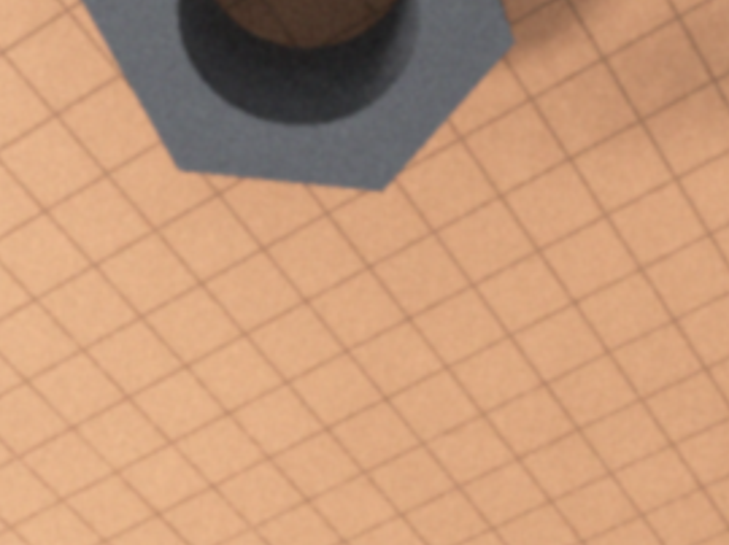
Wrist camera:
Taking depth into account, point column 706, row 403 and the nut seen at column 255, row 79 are 8.4 cm apart.
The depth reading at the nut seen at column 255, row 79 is 13.7 cm.
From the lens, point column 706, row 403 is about 18.0 cm away.
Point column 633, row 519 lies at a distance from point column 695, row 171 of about 6.0 cm.
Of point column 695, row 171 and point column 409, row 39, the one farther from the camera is point column 695, row 171.
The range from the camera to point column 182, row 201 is 16.0 cm.
